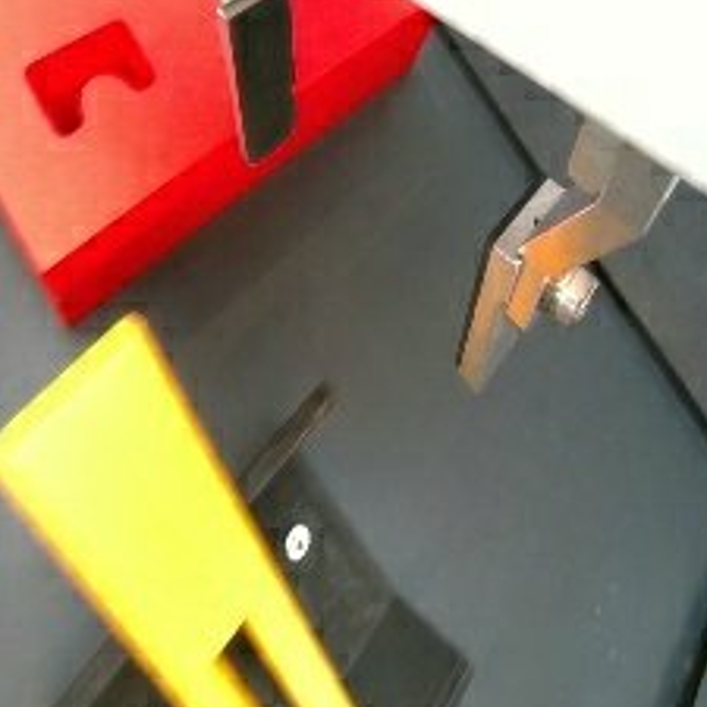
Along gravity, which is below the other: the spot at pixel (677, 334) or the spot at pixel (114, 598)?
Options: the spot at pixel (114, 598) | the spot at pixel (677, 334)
the spot at pixel (677, 334)
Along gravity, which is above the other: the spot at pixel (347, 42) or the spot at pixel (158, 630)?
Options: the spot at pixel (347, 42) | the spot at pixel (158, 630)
the spot at pixel (158, 630)
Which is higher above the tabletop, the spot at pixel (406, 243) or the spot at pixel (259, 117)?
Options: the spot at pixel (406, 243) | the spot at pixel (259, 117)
the spot at pixel (259, 117)
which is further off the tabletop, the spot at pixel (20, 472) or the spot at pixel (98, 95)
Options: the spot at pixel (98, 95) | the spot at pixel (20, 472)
the spot at pixel (20, 472)
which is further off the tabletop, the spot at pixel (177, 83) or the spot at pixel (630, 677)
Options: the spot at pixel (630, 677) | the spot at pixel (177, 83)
the spot at pixel (177, 83)
